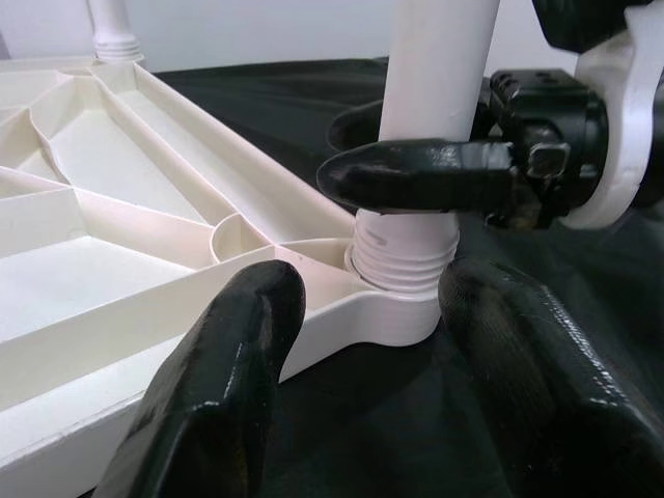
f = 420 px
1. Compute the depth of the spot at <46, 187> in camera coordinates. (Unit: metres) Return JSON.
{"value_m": 0.223}
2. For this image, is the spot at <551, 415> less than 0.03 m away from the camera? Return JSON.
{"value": false}
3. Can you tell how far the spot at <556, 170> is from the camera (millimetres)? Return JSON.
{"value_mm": 122}
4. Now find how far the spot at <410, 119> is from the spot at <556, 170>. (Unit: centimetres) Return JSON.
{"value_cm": 4.7}
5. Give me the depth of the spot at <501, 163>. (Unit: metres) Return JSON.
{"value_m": 0.123}
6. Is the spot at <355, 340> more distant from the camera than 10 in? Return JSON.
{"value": false}
